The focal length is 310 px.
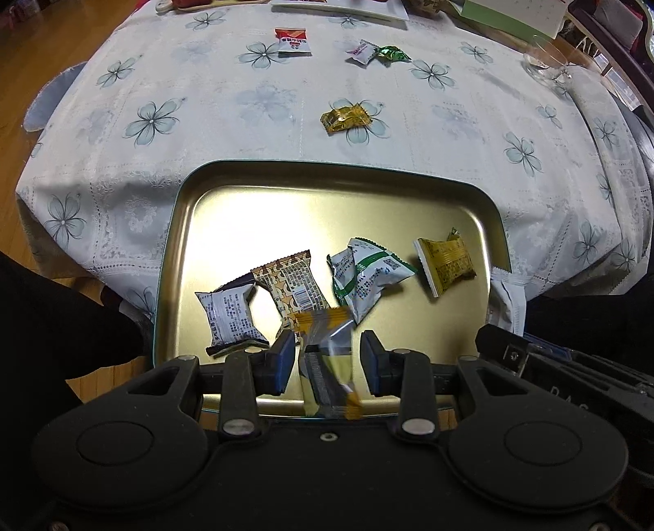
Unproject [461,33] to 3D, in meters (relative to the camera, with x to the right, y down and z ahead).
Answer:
(0.274, -0.488, 0.454)

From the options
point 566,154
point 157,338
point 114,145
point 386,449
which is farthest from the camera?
point 566,154

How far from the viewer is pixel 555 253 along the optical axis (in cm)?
33.8

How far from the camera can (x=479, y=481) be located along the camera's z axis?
4.0 centimetres

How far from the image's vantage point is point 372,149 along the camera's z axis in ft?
1.045

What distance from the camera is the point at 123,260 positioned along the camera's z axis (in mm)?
294

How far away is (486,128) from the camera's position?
36.0cm

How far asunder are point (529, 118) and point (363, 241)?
0.407 metres

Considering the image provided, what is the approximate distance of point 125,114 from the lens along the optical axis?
0.987 feet

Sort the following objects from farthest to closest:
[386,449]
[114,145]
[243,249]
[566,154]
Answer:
[566,154] → [114,145] → [243,249] → [386,449]

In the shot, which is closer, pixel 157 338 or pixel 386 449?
pixel 386 449

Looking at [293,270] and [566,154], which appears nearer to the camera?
[293,270]

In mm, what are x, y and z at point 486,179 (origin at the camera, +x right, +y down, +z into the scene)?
(192, -108, 330)

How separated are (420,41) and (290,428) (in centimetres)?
58.3

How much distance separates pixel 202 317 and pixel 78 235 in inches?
9.13

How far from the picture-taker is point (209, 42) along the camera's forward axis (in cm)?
35.5

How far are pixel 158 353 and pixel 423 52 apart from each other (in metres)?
0.553

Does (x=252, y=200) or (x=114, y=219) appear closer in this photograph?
(x=252, y=200)

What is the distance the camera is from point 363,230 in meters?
0.283

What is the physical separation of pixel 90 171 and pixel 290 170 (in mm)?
257

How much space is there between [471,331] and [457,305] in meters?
0.029

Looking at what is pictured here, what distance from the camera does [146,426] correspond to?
5.3 cm

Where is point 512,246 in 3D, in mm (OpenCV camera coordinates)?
(224, -24, 328)
